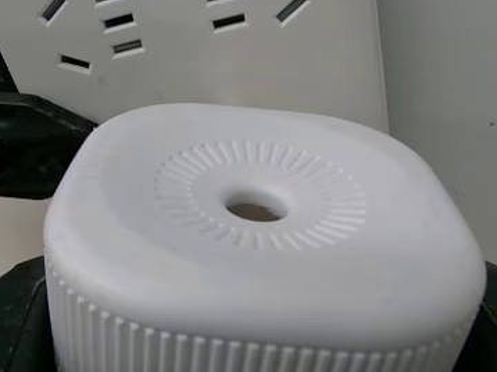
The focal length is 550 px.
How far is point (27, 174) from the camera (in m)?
0.134
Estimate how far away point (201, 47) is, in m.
0.123
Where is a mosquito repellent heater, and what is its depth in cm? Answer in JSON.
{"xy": [261, 310], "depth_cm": 5.8}
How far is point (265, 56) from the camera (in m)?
0.123
